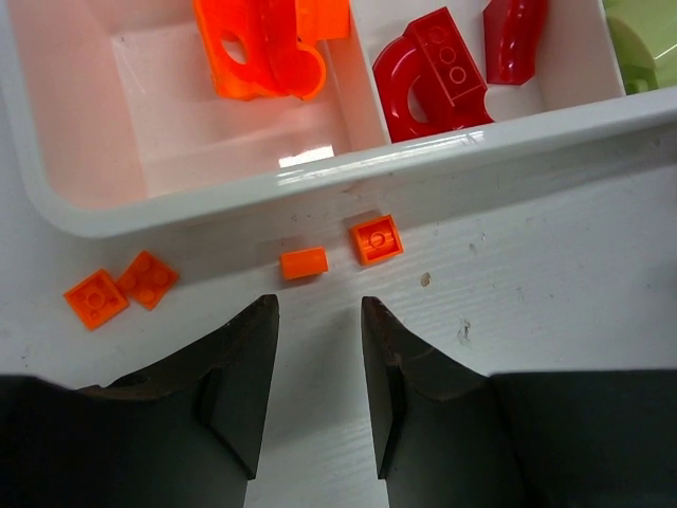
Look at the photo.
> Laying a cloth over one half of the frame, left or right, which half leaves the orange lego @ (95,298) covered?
left
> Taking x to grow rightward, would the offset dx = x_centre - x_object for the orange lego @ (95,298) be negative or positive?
positive
